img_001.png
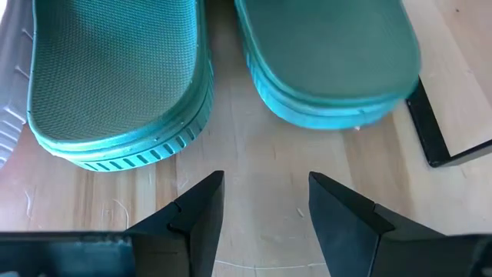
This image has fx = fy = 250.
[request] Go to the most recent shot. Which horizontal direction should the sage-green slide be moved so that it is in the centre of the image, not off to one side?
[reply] right
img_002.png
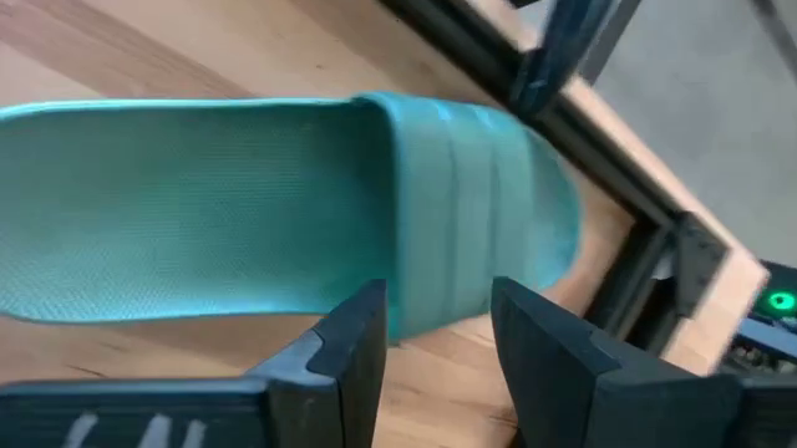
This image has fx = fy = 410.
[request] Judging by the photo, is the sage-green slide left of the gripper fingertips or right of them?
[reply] left
